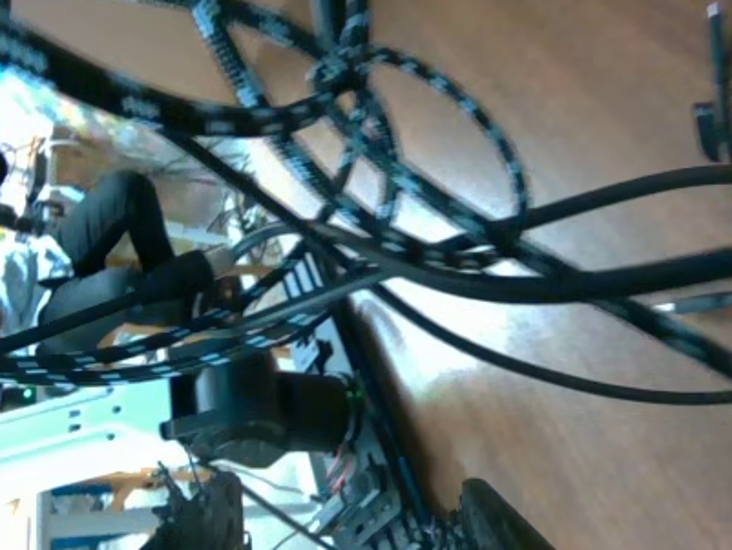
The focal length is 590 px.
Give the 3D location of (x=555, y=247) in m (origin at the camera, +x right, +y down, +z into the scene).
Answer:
(0.123, -0.018, 0.387)

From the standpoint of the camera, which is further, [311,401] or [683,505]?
[311,401]

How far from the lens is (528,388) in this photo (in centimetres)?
38.3

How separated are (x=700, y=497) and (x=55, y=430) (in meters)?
0.383

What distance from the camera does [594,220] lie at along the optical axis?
1.213 ft

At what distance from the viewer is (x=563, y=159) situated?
0.397 m

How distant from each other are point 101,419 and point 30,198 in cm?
203.1

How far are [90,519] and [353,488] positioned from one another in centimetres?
123.4

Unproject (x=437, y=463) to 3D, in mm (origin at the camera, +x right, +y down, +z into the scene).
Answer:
(52, 138, 432)

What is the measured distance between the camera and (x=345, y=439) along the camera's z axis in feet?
1.509

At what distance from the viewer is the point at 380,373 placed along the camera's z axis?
19.75 inches

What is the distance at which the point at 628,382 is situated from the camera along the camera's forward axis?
0.333 m

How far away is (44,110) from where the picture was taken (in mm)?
2419

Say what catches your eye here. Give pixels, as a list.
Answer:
- black cable [656,183]
- braided cable [214,42]

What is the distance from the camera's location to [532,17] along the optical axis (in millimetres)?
441

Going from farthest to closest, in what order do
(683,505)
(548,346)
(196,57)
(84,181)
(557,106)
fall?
(84,181), (196,57), (557,106), (548,346), (683,505)

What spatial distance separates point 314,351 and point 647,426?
28.6 centimetres

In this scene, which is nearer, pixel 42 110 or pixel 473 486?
pixel 473 486
